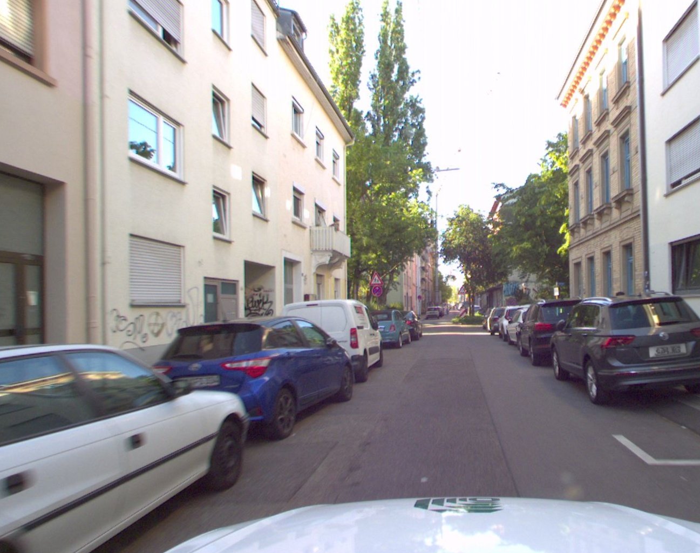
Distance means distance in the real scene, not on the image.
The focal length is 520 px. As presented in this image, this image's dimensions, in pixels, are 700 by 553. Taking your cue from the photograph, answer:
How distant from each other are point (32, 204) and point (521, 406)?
8.30 m

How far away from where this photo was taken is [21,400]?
10.8 feet

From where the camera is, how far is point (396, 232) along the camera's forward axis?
3570cm

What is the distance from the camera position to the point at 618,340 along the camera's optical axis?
6.90 meters

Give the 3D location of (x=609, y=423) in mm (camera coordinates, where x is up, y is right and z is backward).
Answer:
(-1935, 3458, -6367)

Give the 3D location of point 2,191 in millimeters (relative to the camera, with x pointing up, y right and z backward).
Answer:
(1181, -4841, -8759)

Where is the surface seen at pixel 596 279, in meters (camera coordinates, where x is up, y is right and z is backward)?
(-0.10, 10.05, -19.72)

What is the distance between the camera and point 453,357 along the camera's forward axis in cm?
1512

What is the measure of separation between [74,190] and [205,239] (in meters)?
4.53

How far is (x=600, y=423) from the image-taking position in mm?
6381

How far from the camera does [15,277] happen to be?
8.84 meters

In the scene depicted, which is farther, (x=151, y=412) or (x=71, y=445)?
(x=151, y=412)

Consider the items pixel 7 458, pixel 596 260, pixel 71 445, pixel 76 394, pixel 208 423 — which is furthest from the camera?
pixel 596 260

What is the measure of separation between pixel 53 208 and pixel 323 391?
17.3 feet

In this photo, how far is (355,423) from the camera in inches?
281

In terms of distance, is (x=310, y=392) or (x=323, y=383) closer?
(x=310, y=392)

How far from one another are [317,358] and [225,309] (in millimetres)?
7955

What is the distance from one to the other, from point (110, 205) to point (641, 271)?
13.8 meters

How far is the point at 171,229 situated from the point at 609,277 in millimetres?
15139

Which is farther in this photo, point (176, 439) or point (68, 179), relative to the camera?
point (68, 179)

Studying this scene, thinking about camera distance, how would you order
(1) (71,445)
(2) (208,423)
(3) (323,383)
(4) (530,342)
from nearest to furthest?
(1) (71,445) → (2) (208,423) → (3) (323,383) → (4) (530,342)

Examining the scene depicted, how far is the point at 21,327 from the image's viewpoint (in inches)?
353

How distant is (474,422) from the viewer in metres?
6.84
